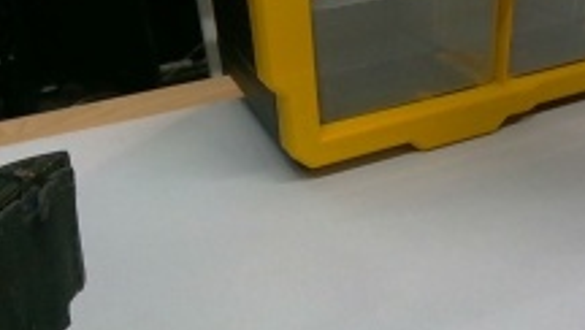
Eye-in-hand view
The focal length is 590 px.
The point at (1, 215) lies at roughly 74 mm from the camera.
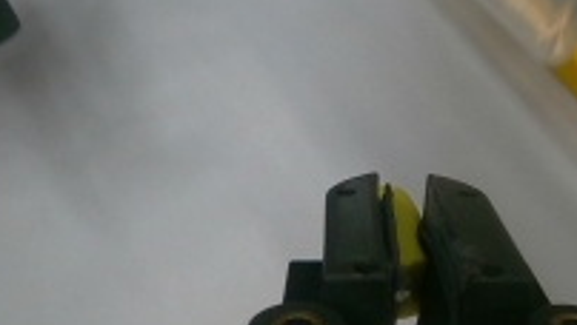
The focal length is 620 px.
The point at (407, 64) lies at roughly 333 mm from the camera.
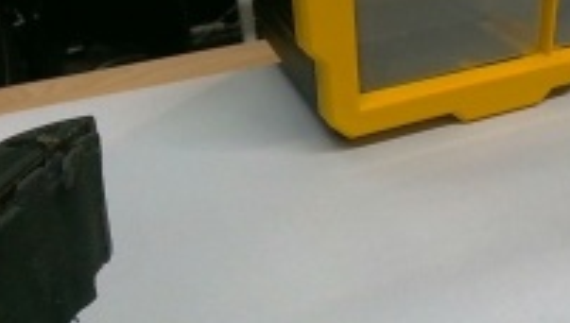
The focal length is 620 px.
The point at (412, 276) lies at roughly 241 mm from the camera.
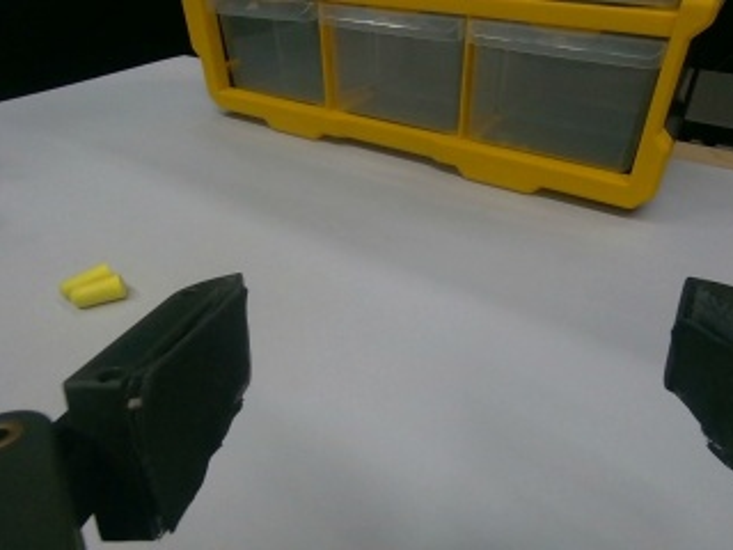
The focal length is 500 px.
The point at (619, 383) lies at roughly 206 mm from the camera.
